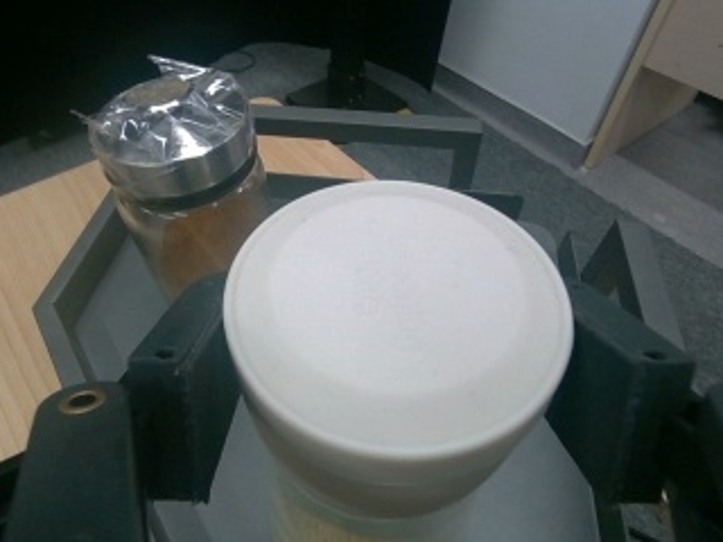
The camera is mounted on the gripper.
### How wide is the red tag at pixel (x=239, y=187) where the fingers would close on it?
Not in the image

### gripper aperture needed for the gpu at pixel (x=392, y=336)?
Not visible

### At which pixel can you see the white lid, and how far away, in cm?
(x=398, y=317), 8.1 centimeters

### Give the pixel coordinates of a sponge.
No sponge in this image

